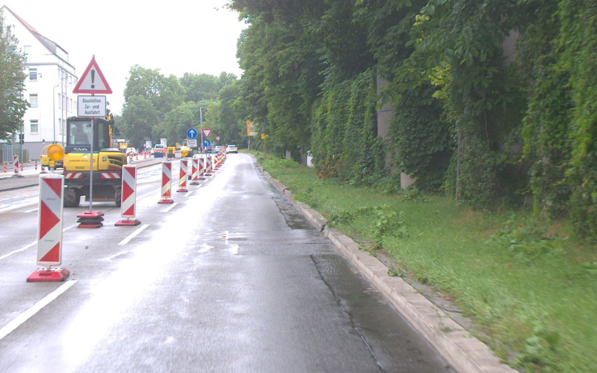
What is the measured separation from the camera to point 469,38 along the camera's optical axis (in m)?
20.4

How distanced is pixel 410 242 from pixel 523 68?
6.90 metres

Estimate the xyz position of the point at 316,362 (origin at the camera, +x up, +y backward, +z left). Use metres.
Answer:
(-1.30, -9.87, -0.13)

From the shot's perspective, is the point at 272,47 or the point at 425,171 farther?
the point at 272,47

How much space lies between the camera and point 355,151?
163ft

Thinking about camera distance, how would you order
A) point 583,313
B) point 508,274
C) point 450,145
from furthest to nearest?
1. point 450,145
2. point 508,274
3. point 583,313

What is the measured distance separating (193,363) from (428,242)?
8.47 m

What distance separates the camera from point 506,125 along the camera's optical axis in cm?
2409

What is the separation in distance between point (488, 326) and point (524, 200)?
1295cm

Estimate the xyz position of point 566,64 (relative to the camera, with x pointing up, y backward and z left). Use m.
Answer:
(1.75, -19.25, -3.87)

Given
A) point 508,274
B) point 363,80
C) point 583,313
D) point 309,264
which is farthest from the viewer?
point 363,80

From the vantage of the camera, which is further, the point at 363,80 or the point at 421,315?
the point at 363,80

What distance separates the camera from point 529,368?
8.55 meters

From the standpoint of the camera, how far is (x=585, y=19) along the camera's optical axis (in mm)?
16365

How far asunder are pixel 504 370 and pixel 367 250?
33.3 feet

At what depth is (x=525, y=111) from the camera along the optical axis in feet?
77.6

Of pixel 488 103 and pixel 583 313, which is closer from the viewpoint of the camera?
pixel 583 313

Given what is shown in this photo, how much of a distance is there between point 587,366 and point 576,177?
11.5m

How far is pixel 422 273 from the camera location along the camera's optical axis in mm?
14667

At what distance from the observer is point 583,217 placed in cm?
1629

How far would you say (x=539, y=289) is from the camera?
38.4ft

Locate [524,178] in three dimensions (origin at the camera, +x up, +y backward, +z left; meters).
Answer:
(0.15, -23.61, -3.99)

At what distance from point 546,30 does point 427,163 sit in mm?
15863
